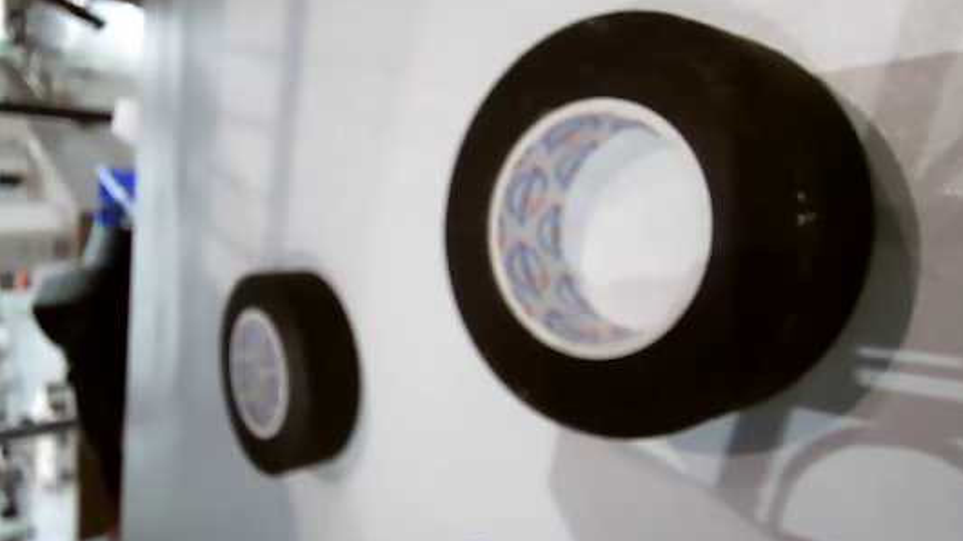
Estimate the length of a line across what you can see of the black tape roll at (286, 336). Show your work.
True size ≈ 5.9 cm
Edge pixels: (279, 273), (300, 467)
Apparent size = √((300 − 279)² + (467 − 273)²) = 195 px
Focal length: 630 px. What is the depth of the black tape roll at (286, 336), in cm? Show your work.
Depth = focal length × true size ÷ apparent size = 630 × 5.9 ÷ 195 = 19.1 cm
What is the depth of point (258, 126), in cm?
22.9
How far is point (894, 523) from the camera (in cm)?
7.9
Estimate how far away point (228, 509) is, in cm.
28.3
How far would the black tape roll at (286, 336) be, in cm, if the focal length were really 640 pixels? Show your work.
Depth = focal length × true size ÷ apparent size = 640 × 5.9 ÷ 195 = 19.4 cm
